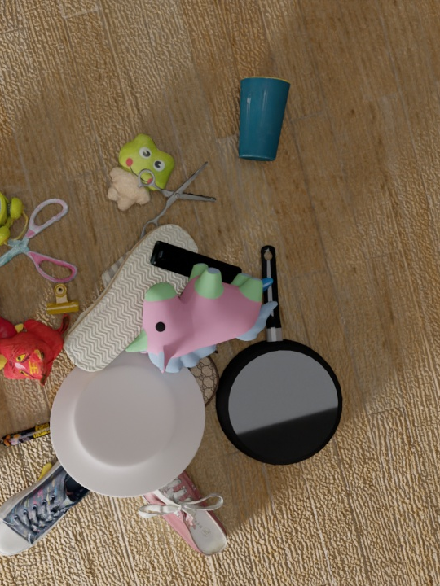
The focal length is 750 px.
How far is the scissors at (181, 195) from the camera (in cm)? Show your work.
Opposite edges: (139, 236), (215, 197)
True span across the line of sight ≈ 13.6 cm
Span in the image = sqrt((215 - 139)^2 + (236 - 197)^2) = 85 px
Distance from the camera = focal length * true span / span in the image = 750 * 13.6 / 85 = 120.0 cm
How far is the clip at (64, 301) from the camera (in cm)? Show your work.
Opposite edges: (45, 305), (79, 305)
True span across the line of sight ≈ 5.4 cm
Span in the image = 79 - 45 = 34 px
Distance from the camera = focal length * true span / span in the image = 750 * 5.4 / 34 = 119.1 cm
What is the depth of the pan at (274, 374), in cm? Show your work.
Opposite edges: (260, 254), (339, 421)
True span across the line of sight ≈ 29.7 cm
Span in the image = sqrt((339 - 260)^2 + (421 - 254)^2) = 185 px
Distance from the camera = focal length * true span / span in the image = 750 * 29.7 / 185 = 120.4 cm
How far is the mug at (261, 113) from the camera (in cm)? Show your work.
Opposite edges: (265, 77), (260, 161)
True span across the line of sight ≈ 13.3 cm
Span in the image = sqrt((265 - 260)^2 + (161 - 77)^2) = 84 px
Distance from the camera = focal length * true span / span in the image = 750 * 13.3 / 84 = 118.8 cm
